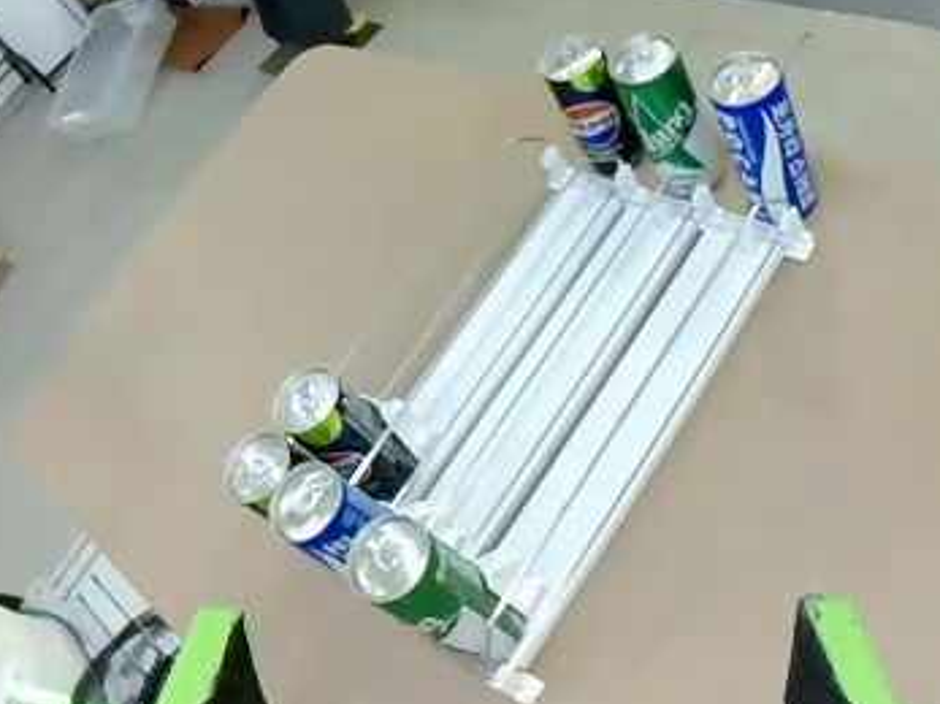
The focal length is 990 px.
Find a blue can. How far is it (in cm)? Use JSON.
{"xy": [318, 513], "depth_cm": 55.7}
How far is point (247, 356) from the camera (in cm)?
88.1
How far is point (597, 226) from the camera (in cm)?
78.3
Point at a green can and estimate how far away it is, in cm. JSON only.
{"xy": [402, 572], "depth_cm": 51.1}
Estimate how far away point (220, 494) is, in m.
0.797
